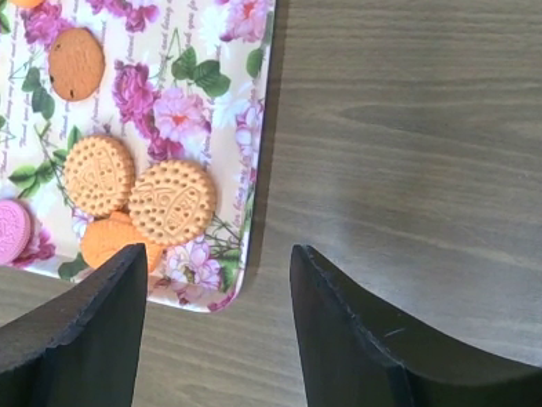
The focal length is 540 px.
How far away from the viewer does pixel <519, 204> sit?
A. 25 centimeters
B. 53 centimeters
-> A.
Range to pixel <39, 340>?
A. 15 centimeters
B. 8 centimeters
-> B.
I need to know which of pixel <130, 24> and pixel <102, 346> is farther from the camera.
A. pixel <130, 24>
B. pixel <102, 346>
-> A.
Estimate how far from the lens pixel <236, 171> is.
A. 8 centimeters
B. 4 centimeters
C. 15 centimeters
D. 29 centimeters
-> D.
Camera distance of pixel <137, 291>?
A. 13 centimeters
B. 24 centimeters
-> A.
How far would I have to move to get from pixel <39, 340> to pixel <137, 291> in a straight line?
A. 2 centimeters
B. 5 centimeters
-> B.
